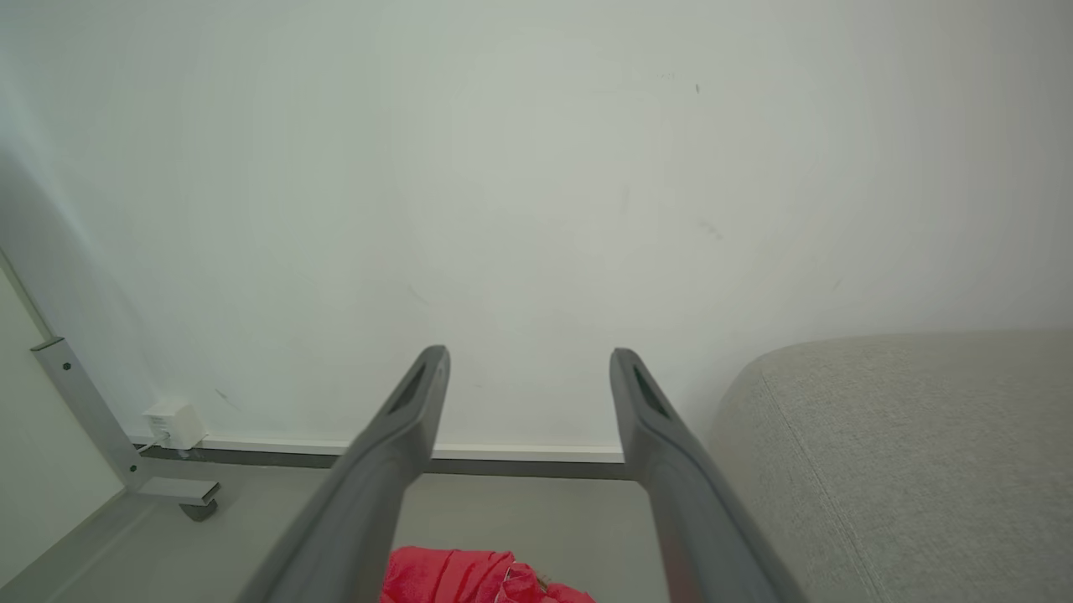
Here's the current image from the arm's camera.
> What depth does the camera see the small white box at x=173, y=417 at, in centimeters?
It's roughly 80.9 centimeters from the lens.
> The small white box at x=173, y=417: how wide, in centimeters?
10.0 centimeters, roughly.
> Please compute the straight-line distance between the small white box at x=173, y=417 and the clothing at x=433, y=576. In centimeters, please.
Approximately 72.8 centimeters.
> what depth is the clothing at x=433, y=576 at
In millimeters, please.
It's 455 millimeters away.
